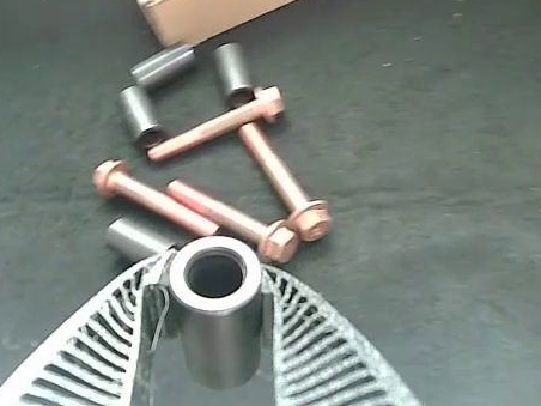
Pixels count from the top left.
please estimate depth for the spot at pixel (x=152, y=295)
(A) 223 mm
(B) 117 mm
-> B
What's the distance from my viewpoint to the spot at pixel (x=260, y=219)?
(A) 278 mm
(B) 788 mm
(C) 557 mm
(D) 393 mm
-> A
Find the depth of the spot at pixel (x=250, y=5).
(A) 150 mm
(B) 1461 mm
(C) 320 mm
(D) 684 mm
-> C
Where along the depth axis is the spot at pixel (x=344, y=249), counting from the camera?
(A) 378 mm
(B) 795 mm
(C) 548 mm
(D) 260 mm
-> D
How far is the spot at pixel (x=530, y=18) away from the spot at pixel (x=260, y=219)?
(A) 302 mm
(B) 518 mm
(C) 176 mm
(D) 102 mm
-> C
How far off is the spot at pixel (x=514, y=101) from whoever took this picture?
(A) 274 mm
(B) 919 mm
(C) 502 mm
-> A
